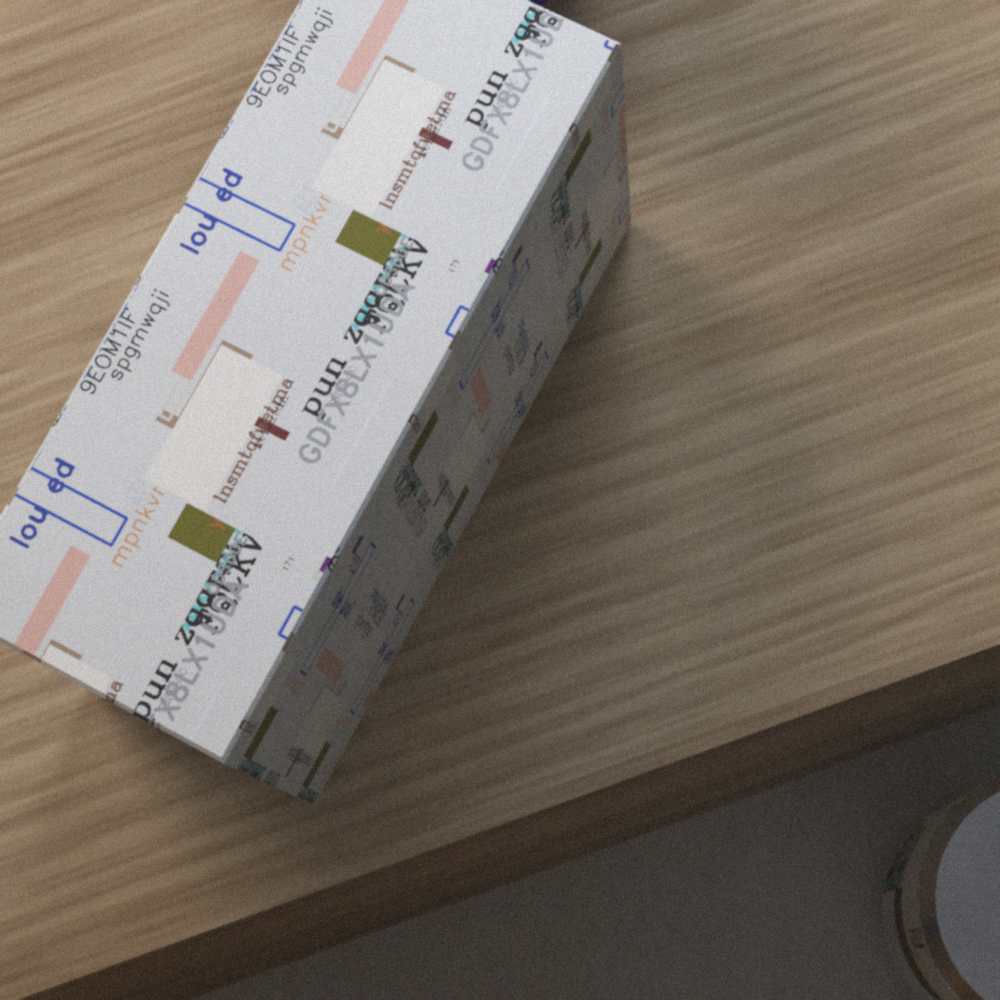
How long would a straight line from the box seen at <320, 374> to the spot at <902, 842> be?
35.2 centimeters.
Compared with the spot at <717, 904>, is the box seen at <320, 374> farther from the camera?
Nope.
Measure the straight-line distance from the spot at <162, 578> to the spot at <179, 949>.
14.1 centimeters.
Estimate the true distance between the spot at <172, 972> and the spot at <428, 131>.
25.6 centimeters.
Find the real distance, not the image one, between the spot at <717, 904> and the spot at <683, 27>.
29.6 centimeters.
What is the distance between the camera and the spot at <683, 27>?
51.5 centimeters.
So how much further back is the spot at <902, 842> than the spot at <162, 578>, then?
28.8 centimeters.
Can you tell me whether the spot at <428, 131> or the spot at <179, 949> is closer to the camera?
The spot at <428, 131>.
